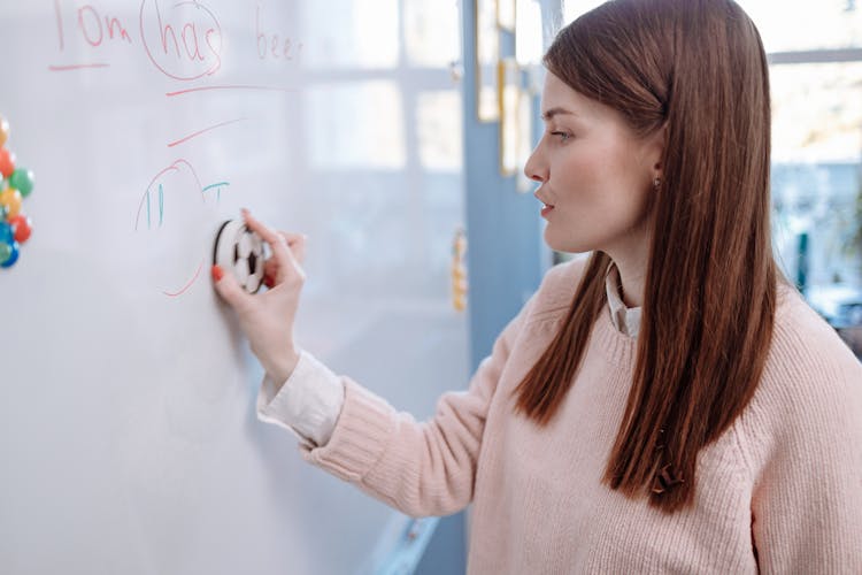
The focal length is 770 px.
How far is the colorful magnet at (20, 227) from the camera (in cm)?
52.1
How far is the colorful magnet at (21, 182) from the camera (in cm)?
51.9
